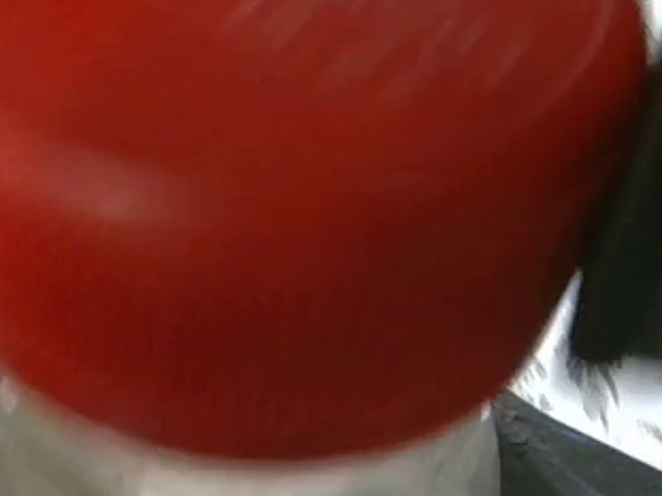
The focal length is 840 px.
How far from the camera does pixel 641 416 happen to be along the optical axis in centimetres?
34.0

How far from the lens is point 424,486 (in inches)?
3.36

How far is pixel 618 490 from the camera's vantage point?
0.288 feet

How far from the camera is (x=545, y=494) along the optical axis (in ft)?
0.303

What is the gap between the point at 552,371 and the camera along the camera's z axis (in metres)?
0.340
